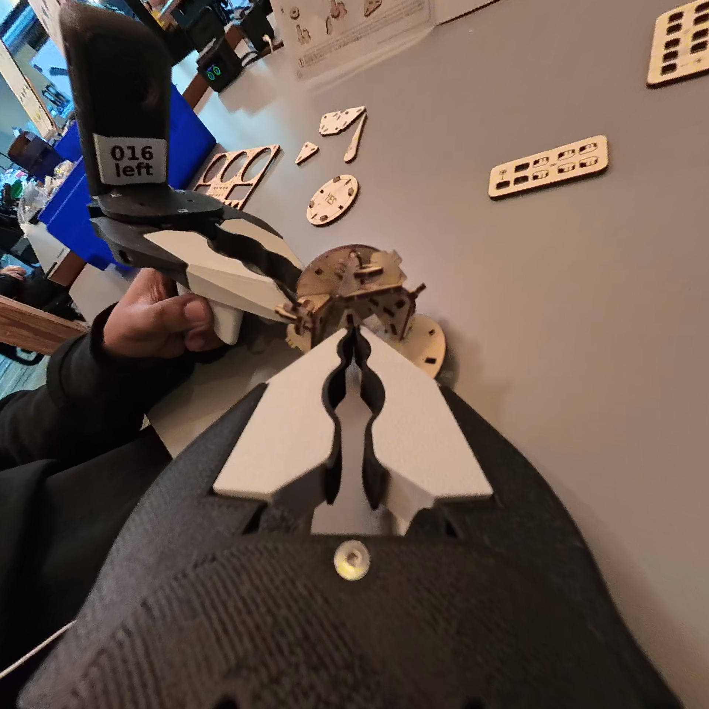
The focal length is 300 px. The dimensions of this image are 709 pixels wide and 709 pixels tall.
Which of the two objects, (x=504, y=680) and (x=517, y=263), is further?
(x=517, y=263)

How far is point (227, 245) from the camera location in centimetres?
19.3

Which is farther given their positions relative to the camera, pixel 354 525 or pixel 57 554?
pixel 57 554

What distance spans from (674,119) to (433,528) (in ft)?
0.711

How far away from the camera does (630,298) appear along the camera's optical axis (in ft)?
0.405

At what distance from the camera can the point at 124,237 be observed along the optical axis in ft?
0.522

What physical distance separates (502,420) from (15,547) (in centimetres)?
27.4

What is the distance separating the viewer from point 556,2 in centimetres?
21.3

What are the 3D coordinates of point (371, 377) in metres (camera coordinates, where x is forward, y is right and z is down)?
(0.102, 0.006, 0.008)

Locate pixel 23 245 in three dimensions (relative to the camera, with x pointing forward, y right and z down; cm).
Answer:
(321.7, -358.0, -118.0)

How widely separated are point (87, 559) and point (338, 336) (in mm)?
205

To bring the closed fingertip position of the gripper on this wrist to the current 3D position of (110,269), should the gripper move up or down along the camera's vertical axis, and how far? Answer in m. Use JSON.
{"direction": "up", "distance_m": 0.140}

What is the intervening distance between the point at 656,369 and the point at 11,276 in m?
2.678

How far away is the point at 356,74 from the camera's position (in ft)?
1.096

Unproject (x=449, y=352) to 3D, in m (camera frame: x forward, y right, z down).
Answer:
(0.155, 0.049, -0.001)

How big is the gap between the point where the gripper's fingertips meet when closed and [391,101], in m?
0.254

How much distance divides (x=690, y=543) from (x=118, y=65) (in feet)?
1.008

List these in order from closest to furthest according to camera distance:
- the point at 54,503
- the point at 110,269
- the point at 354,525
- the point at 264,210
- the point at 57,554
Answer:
the point at 354,525 < the point at 57,554 < the point at 54,503 < the point at 264,210 < the point at 110,269

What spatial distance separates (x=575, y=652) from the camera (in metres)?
0.041

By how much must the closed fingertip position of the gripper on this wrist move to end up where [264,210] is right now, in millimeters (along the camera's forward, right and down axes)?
(169, -97, -141)

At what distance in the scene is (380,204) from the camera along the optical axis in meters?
0.228

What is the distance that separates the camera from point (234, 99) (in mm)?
552

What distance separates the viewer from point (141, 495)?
8.48 inches

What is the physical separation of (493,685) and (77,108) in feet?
0.884

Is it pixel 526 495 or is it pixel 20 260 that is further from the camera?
pixel 20 260

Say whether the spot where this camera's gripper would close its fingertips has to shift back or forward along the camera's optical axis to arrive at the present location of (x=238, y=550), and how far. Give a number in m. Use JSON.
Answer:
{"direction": "back", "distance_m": 0.102}

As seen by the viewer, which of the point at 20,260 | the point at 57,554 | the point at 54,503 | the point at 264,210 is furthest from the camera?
the point at 20,260
